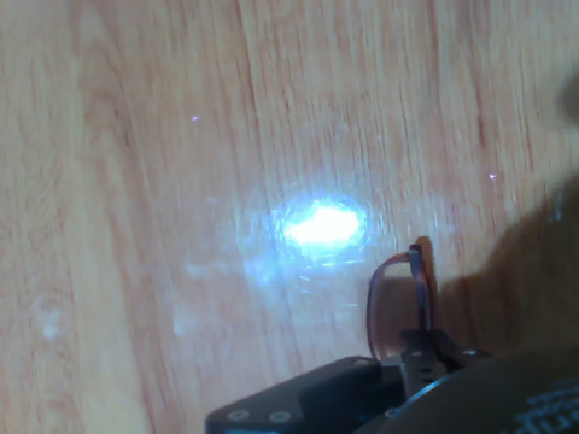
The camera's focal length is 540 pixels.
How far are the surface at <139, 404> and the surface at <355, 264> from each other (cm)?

About 12.3 centimeters.

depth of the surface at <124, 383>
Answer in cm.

That's 26.4 centimeters.

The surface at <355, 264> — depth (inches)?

I'd say 9.2 inches.

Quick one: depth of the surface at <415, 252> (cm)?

22.5 centimeters from the camera.

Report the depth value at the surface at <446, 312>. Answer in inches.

8.8 inches.

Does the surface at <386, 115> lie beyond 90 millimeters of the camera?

yes

